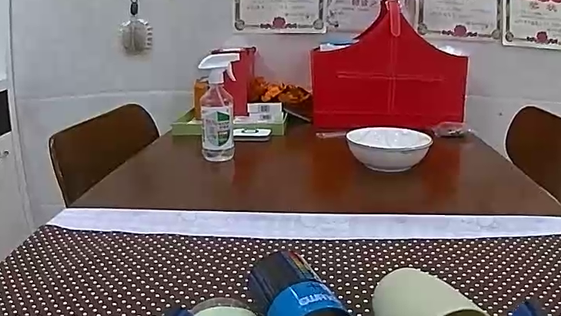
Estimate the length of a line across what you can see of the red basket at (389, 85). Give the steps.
True size ≈ 41.8 cm
Edges: (310, 63), (468, 63)
Size in the image = 468 - 310 = 158 px
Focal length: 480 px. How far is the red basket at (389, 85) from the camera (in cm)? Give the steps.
Depth = focal length · true size / size in the image = 480 · 41.8 / 158 = 127.0 cm
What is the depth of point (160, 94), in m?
1.379
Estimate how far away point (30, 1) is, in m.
1.236
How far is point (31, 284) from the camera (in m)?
0.460
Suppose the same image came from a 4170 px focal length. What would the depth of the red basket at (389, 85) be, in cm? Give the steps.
Depth = focal length · true size / size in the image = 4170 · 41.8 / 158 = 1103.2 cm
